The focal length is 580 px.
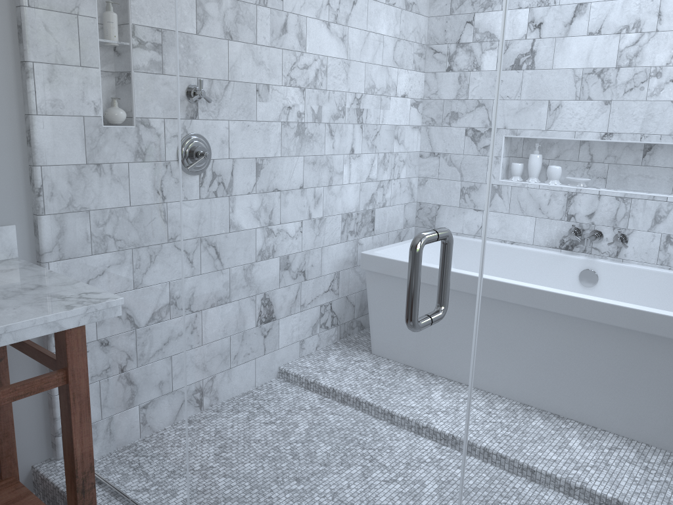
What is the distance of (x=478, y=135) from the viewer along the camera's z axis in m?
5.02

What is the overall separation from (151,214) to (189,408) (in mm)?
1331

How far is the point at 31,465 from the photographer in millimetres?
2087

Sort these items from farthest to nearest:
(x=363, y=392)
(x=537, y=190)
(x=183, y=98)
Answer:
(x=537, y=190) > (x=183, y=98) > (x=363, y=392)

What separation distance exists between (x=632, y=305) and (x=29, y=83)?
11.7ft

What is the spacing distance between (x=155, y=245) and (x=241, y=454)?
1519mm

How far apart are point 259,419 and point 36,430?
1604 mm

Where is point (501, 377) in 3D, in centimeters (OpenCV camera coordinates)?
(107, 81, 378)

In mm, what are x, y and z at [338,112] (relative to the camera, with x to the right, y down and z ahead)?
(19, -1136, 4720)

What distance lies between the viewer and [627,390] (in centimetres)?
361

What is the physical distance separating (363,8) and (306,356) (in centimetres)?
299

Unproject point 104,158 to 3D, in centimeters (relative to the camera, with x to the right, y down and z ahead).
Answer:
(-165, -67, 414)

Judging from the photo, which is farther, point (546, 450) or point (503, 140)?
point (503, 140)

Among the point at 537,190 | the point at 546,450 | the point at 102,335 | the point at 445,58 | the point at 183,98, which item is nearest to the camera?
the point at 546,450

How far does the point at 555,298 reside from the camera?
12.6 ft

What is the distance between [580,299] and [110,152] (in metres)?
3.38

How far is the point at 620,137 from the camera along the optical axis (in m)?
4.65

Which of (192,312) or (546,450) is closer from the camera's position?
(546,450)

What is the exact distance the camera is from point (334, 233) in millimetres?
4451

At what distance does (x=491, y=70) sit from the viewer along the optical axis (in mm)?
5093

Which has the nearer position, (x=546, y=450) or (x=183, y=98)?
(x=546, y=450)

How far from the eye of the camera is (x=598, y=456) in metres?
3.36

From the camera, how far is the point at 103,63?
14.4 feet
